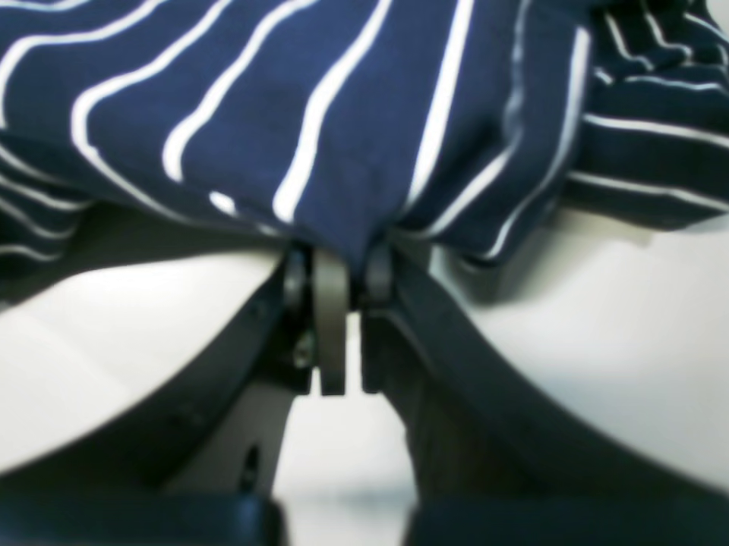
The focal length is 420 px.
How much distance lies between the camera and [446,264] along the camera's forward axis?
21.9 cm

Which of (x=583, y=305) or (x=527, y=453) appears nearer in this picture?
(x=527, y=453)

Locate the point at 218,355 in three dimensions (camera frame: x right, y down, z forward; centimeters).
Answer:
(-2.5, 1.4, 7.1)

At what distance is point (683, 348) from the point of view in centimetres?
24.6

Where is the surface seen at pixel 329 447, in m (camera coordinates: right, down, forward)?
(-0.018, 0.087, 0.207)

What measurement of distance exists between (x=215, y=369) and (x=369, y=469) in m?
0.168

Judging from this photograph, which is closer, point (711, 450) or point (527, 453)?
point (527, 453)

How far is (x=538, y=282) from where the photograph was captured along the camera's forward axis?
23.0cm

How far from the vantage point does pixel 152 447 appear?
0.051 metres

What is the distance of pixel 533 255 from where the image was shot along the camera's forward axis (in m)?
0.230

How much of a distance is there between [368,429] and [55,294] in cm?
16.2

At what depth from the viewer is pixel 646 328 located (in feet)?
0.794

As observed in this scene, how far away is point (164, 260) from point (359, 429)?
12.7cm

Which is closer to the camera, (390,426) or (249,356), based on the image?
(249,356)

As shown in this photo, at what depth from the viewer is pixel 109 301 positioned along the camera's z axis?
0.189m

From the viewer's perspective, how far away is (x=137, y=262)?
191 mm

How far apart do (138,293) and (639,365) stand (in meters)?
0.268

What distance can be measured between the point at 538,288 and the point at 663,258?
0.265 ft

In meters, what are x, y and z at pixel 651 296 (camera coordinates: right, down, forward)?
(0.163, 0.014, 0.243)

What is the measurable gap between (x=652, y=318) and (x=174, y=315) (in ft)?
0.849

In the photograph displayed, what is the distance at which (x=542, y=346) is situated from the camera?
0.751 feet
